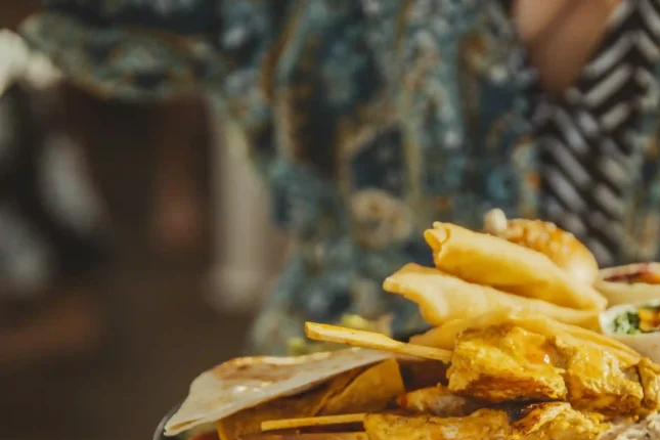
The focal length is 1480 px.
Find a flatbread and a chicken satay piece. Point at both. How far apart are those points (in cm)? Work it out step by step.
Flatbread: at (260, 383), depth ≈ 64.8 cm
Chicken satay piece: at (483, 430), depth ≈ 60.2 cm
Gap across the image ≈ 10.0 cm
Depth gap = 64.8 - 60.2 = 4.6 cm
Straight-line distance = √(gap across the image² + depth gap²) = √(10.0² + 4.6²) = 11.0 cm
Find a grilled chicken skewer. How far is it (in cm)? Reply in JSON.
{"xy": [532, 369], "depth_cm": 61.9}
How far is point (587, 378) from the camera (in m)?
0.623
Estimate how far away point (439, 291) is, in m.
0.666
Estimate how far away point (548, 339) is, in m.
0.638
